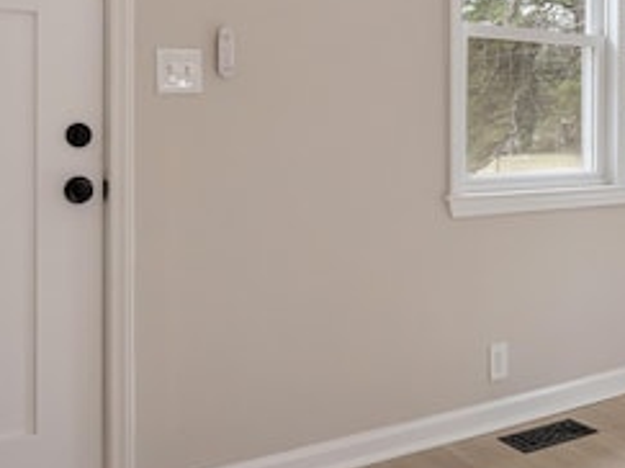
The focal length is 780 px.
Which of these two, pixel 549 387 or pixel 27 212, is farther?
pixel 549 387

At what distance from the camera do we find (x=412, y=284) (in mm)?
2801

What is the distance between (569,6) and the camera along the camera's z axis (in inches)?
125

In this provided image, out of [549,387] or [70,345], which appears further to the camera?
[549,387]

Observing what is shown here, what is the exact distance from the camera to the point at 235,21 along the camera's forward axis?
92.3 inches

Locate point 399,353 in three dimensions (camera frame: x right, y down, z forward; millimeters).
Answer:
(314, 403, 2805)

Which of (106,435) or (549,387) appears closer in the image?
(106,435)

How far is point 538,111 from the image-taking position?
3133 mm

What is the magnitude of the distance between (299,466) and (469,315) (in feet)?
2.67

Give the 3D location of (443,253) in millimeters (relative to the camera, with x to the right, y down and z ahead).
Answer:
(483, 60, 2855)

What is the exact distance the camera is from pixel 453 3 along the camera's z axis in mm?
2723

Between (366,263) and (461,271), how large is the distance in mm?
423

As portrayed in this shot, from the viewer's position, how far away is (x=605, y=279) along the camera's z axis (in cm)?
328

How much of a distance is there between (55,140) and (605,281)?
7.47 feet

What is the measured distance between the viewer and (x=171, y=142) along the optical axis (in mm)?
2307

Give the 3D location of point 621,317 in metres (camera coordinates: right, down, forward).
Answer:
(1.33, 0.35, 3.35)

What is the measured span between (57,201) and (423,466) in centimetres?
147

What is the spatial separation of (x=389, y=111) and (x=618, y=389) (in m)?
1.64

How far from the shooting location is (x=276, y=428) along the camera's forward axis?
261 centimetres

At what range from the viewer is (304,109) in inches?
98.5

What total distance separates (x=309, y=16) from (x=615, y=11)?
153 cm
